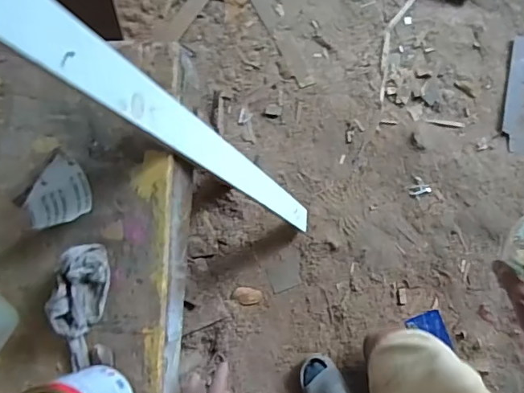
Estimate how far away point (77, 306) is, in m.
0.68
